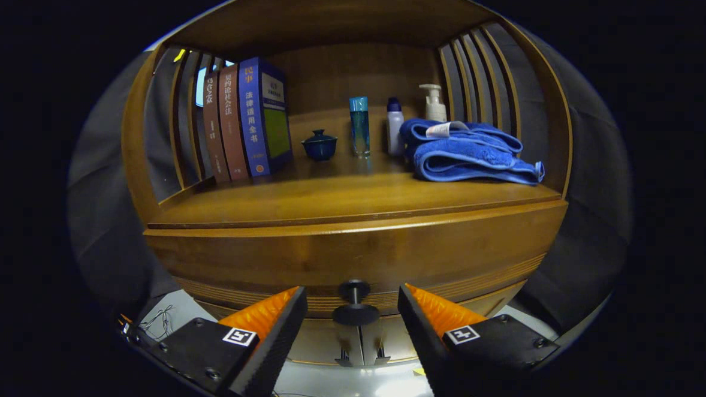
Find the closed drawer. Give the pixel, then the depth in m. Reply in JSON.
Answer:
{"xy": [355, 259], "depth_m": 0.133}

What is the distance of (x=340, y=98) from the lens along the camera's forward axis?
16.49 inches

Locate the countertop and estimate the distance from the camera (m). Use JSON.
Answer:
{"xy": [337, 197], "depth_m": 0.175}

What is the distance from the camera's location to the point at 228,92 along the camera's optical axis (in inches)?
9.42

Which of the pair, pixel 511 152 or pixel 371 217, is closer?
pixel 371 217

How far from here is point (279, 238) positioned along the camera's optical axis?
12.6cm

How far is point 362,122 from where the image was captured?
35.0cm

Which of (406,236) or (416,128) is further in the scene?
(416,128)

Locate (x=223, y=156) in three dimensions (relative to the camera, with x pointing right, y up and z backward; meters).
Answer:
(-0.228, 0.089, -0.288)

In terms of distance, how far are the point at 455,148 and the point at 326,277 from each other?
193mm

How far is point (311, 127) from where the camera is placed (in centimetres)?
44.2

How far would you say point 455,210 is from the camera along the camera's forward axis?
0.441ft

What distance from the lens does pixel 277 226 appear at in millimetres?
137

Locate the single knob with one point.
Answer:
(355, 313)

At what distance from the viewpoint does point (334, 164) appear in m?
0.33

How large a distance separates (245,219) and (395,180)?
0.514 feet

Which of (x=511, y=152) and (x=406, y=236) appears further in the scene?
(x=511, y=152)

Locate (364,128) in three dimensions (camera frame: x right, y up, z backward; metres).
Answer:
(0.022, 0.155, -0.358)

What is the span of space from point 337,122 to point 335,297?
426mm

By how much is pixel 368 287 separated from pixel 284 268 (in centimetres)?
6.8
